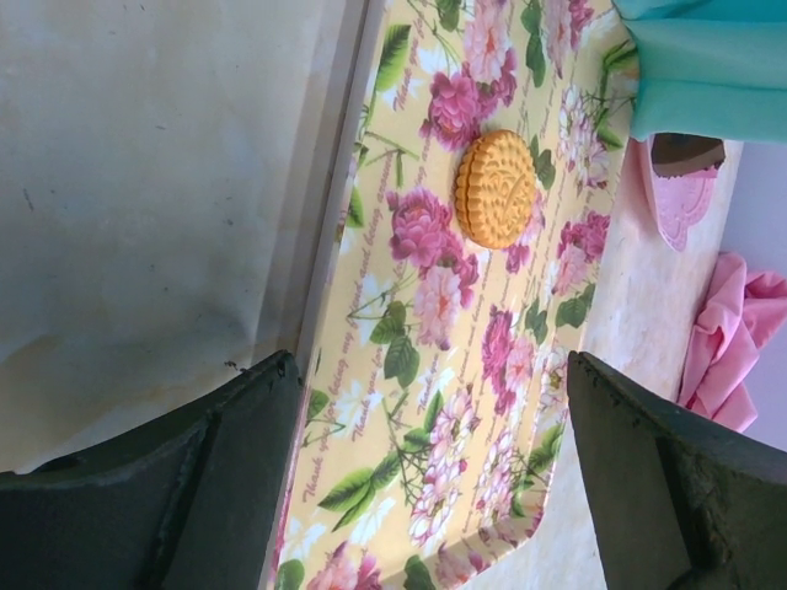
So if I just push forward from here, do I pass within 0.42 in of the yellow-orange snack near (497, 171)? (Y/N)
N
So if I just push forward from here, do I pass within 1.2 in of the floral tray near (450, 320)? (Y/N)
N
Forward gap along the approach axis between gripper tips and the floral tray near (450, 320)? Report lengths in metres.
About 0.056 m.
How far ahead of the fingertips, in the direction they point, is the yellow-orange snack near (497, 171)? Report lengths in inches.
3.6 in.
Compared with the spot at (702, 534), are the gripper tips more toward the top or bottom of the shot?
Top.
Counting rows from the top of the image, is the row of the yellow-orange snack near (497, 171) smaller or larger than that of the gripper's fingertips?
Smaller.
